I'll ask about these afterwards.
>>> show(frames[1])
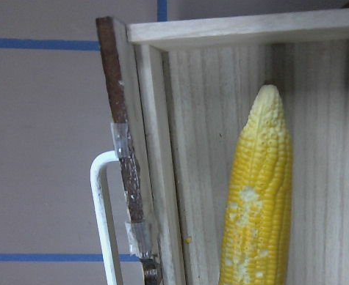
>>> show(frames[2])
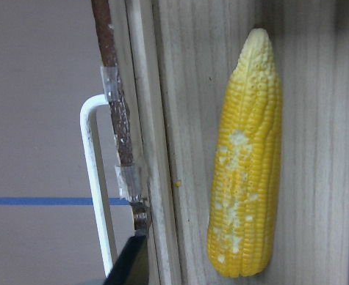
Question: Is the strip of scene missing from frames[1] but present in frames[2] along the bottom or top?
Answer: bottom

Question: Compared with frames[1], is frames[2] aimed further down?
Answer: yes

